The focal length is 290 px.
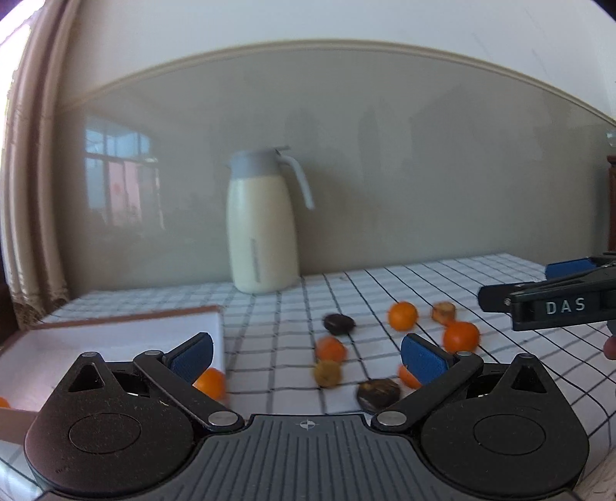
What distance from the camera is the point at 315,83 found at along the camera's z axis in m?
0.564

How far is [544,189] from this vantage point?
0.644 metres

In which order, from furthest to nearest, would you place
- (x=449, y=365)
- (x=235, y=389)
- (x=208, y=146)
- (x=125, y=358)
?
(x=208, y=146), (x=125, y=358), (x=235, y=389), (x=449, y=365)

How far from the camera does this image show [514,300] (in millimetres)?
131

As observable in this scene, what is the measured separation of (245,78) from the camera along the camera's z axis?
55.2 cm

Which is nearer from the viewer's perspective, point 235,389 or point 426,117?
point 235,389

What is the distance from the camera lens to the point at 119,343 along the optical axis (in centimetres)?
32.5

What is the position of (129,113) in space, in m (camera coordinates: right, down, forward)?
(-0.446, -0.384, 0.546)

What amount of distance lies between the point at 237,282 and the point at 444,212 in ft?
1.661

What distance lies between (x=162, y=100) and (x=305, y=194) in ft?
1.443

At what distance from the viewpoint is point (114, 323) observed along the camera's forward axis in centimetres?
32.0

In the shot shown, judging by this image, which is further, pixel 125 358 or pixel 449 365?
pixel 125 358

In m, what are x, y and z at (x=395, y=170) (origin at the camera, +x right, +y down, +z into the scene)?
(0.202, -0.219, 0.616)

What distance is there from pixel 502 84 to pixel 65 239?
52.41 inches

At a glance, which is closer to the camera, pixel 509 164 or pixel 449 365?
pixel 449 365

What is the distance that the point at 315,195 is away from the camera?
0.618 metres

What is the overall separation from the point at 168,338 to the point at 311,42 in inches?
27.25

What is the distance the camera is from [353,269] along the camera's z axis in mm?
656

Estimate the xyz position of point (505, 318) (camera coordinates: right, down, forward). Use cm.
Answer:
(27.9, 7.3, 33.2)

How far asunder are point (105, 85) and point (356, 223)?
2.549ft

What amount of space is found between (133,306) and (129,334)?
20.0 centimetres

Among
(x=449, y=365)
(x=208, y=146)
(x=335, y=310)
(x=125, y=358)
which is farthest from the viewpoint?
(x=208, y=146)

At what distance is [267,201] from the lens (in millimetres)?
503
